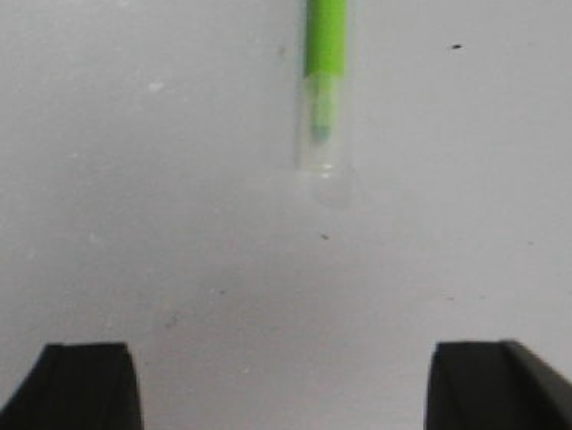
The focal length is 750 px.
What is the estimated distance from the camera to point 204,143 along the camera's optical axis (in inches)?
11.69

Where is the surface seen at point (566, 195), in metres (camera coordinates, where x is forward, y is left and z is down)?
(0.297, -0.108, -0.008)

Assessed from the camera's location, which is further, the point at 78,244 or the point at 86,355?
the point at 78,244

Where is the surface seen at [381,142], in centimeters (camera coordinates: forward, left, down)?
(29.9, -3.8, -2.9)

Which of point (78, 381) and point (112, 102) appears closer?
point (78, 381)

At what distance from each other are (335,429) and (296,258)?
0.208 feet

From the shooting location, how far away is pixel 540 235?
293mm

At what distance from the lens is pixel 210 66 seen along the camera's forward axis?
0.30 meters

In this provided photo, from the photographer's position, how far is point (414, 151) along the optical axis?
0.30 m

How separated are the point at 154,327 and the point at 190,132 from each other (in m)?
0.08

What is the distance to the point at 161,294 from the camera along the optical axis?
0.28m

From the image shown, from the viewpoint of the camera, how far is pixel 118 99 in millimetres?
300

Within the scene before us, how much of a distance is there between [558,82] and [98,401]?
0.26m

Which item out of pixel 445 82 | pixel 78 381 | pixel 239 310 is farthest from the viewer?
pixel 445 82

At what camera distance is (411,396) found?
28.0 cm

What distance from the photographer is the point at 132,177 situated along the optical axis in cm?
29.3

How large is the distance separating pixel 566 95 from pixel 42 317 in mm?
221

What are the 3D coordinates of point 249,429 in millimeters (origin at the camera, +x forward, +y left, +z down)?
(276, 13, 78)

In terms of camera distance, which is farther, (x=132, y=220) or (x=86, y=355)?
(x=132, y=220)

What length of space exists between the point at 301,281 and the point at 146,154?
0.08m

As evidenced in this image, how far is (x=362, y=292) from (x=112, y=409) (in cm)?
19.5

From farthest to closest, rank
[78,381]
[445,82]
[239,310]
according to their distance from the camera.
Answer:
[445,82] > [239,310] > [78,381]

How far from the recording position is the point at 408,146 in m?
0.30
